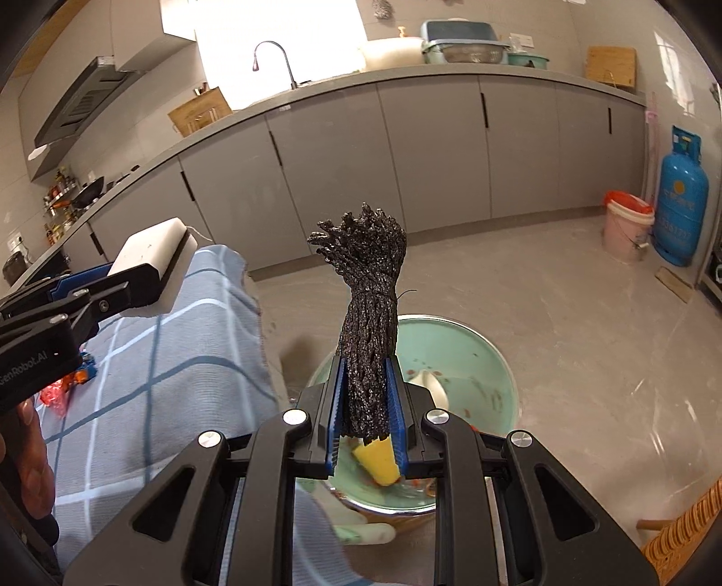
The real-world distance between the surface at (246, 184) and the surface at (206, 375) is approximately 99.7 cm.
Looking at the surface at (317, 343) and the surface at (206, 375), the camera sits closer to the surface at (206, 375).
The camera is separated from the surface at (246, 184) by 98.4 cm.
